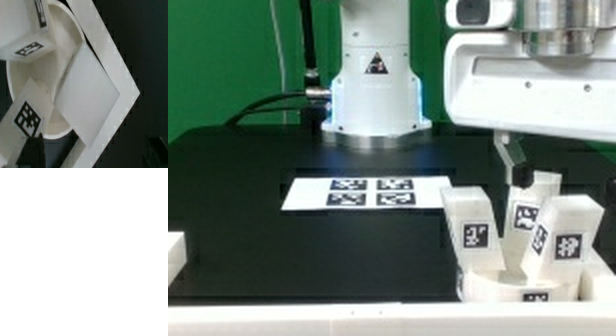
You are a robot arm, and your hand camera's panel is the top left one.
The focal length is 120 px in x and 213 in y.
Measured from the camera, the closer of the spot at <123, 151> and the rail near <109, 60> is the rail near <109, 60>.
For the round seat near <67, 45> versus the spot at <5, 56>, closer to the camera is the spot at <5, 56>.
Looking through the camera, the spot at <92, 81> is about 8 centimeters away.
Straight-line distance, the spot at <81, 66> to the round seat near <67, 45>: 8 centimeters.
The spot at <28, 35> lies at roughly 8 centimeters from the camera.
